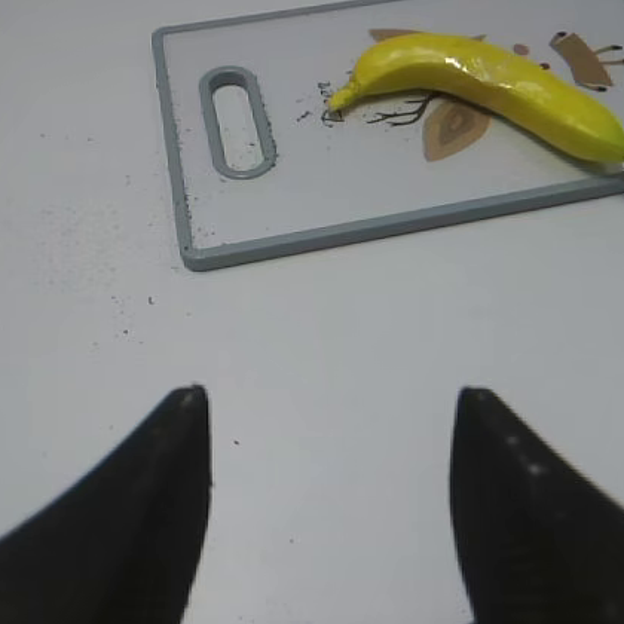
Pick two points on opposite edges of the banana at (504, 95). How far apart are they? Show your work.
Real span ~ 16.0 cm
Endpoints: (355, 65), (619, 119)
Apparent span = sqrt((619 - 355)**2 + (119 - 65)**2) = 269 px
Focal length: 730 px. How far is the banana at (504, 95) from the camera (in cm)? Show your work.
Depth = focal length * real span / apparent span = 730 * 16.0 / 269 = 43.4 cm
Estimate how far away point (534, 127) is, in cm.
43.4
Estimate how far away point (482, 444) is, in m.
0.100
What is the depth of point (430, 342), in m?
0.367
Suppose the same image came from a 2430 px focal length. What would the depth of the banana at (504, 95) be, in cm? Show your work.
Depth = focal length * real span / apparent span = 2430 * 16.0 / 269 = 144.5 cm
